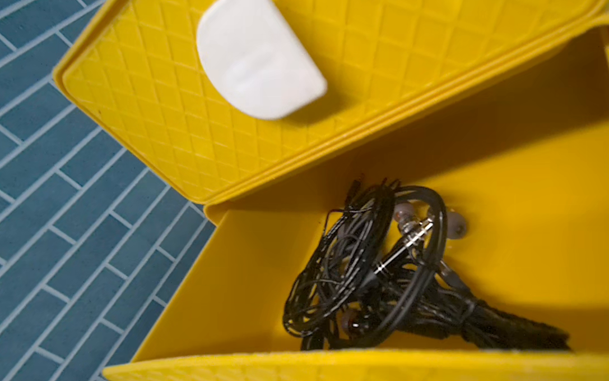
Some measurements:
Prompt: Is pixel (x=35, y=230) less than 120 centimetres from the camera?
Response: Yes.

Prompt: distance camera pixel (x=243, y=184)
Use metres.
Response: 0.183 metres.

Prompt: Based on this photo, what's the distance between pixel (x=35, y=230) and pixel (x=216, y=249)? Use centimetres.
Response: 48.7 centimetres.

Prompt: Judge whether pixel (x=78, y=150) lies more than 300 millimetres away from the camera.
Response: Yes.

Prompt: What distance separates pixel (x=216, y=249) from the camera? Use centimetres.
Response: 21.0 centimetres.

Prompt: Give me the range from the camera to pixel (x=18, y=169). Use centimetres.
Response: 59.2 centimetres.

